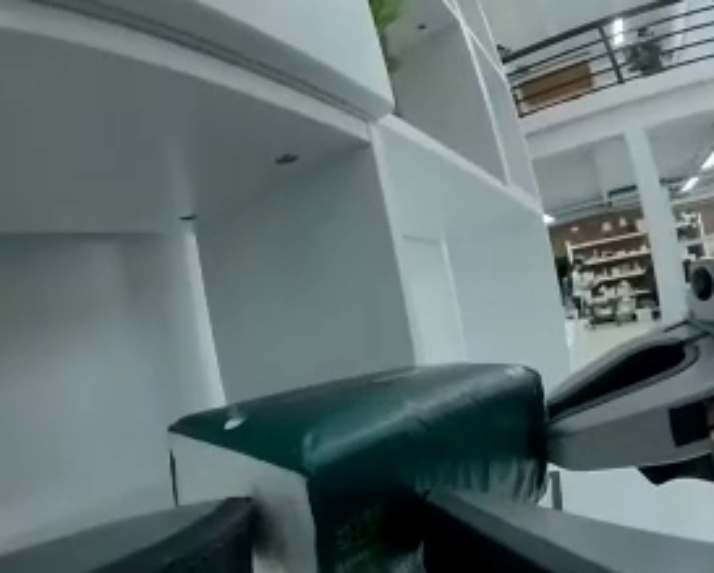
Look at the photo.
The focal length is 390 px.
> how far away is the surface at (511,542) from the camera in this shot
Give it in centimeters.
6.2 cm.
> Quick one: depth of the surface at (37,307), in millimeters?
267 mm.
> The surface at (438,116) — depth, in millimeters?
636 mm.
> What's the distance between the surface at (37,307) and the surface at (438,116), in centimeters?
62.1 cm.
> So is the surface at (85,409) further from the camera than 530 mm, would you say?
No.
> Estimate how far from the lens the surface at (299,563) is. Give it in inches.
3.0 in.
